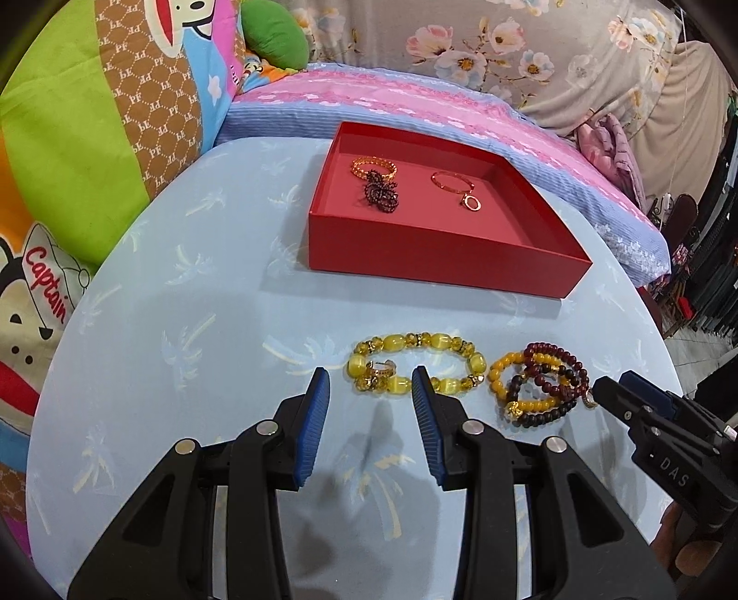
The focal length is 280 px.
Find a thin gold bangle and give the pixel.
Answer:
(450, 181)

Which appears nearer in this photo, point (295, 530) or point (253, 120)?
point (295, 530)

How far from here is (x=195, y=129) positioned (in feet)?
0.934

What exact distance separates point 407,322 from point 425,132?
0.388 metres

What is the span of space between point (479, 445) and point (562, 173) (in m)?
0.630

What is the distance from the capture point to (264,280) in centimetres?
19.2

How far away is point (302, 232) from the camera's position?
0.231 meters

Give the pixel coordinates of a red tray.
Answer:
(443,252)

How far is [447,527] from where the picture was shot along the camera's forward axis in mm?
108

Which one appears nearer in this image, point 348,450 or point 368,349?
point 348,450

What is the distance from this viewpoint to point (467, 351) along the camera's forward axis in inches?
6.94

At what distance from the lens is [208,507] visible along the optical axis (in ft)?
0.177

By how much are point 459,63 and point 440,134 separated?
0.846m

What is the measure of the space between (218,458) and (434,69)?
1.334m

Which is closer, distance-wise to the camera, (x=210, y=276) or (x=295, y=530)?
(x=295, y=530)

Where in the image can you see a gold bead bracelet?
[374, 166]

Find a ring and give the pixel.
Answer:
[472,203]

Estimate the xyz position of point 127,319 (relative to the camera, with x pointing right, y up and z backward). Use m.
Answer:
(-0.173, -0.014, -0.148)

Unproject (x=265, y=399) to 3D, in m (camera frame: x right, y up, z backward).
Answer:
(-0.056, -0.054, -0.141)

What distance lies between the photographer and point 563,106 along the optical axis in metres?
0.813

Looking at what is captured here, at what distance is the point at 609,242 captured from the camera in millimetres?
483

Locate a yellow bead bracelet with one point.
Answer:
(399, 343)

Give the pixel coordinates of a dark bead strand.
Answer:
[381, 196]
